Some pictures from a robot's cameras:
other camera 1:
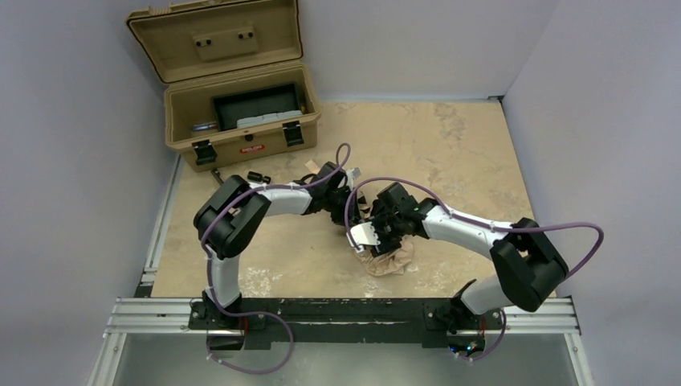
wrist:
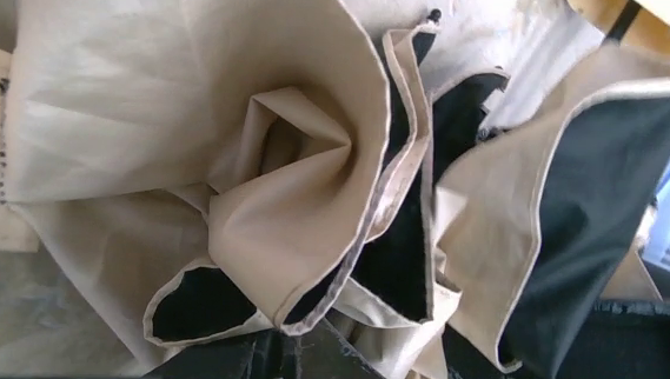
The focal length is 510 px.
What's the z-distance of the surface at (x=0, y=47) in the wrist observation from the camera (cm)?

8 cm.

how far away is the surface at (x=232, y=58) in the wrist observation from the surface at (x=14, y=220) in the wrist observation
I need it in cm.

5 cm.

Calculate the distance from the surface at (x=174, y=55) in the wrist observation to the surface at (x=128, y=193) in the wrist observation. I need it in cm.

3 cm.

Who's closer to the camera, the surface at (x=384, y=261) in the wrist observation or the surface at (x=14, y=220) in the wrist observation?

The surface at (x=14, y=220) in the wrist observation.

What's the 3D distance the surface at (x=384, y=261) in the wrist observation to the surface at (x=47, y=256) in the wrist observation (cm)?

8 cm.

